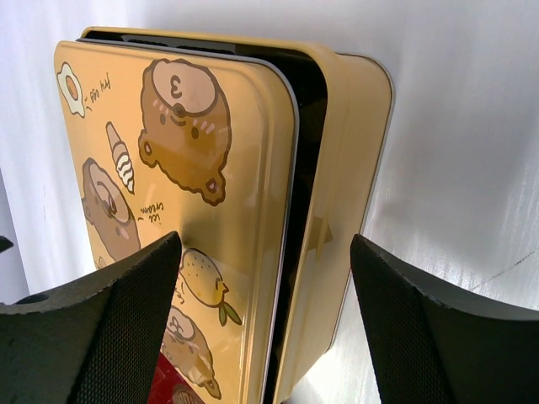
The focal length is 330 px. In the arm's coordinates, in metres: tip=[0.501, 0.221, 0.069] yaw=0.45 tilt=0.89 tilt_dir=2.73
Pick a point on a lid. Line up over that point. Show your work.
Lid: at (194, 210)
Spot straight below the gripper: (264, 241)
Error right in the picture ≈ -0.016 m
Error up in the picture ≈ 0.018 m
Picture right, in the arm's axes = (cos(yaw), sin(yaw)) = (cos(0.45), sin(0.45)) = (0.900, 0.435)
Picture up, in the arm's axes = (-sin(yaw), cos(yaw)) = (-0.435, 0.900)
Move = error right × picture right + error up × picture up = -0.016 × (0.900, 0.435) + 0.018 × (-0.435, 0.900) = (-0.022, 0.009) m
Target = tip + move = (0.501, 0.221) + (-0.022, 0.009) = (0.479, 0.230) m
Length of the move = √((-0.022)² + 0.009²) = 0.024 m
Lined up before moving (within 0.02 m)? 0.024 ≥ 0.02, so no
